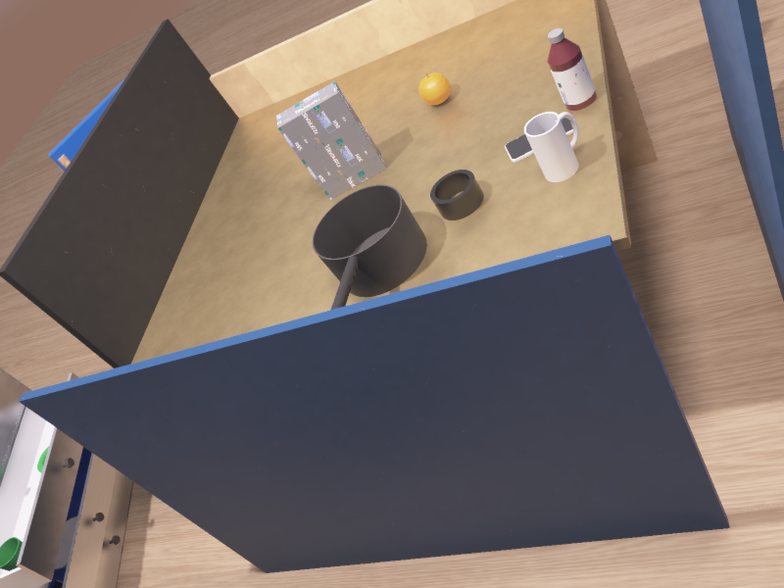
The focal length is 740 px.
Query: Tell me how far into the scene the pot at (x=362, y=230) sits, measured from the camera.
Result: 1.56m
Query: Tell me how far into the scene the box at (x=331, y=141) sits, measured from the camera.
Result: 1.66m
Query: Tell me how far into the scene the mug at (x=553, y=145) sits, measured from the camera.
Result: 1.34m
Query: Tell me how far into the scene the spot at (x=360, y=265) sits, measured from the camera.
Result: 1.38m
